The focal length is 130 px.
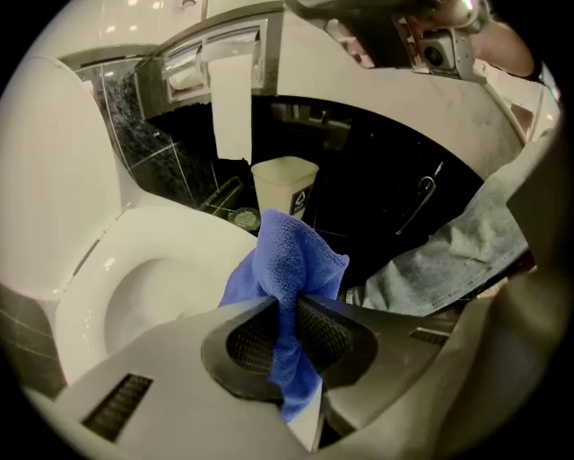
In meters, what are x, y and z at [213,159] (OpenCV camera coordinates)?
(-0.450, -0.437, 0.754)

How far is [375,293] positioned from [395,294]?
67mm

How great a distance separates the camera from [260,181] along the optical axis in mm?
500

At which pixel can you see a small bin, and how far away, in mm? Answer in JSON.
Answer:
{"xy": [285, 184], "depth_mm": 467}

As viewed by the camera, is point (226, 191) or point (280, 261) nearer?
point (280, 261)

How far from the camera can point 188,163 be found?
592 millimetres

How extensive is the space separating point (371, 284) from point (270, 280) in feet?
1.37

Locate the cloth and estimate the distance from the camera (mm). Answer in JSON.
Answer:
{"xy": [291, 265], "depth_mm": 102}

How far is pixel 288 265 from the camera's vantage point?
102mm

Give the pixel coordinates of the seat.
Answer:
(117, 238)

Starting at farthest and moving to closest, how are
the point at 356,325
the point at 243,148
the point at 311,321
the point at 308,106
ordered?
the point at 308,106
the point at 243,148
the point at 311,321
the point at 356,325

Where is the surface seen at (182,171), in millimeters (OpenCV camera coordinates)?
(-515, -290, 568)

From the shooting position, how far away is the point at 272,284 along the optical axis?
0.326 feet

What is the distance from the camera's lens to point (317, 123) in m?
0.57

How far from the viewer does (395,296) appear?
281 mm

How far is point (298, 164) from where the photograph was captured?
2.042 feet

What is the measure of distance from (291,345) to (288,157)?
694mm

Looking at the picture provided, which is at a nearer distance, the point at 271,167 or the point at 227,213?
the point at 271,167

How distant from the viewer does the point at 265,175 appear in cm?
57.8

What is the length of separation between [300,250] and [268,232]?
0.03 metres
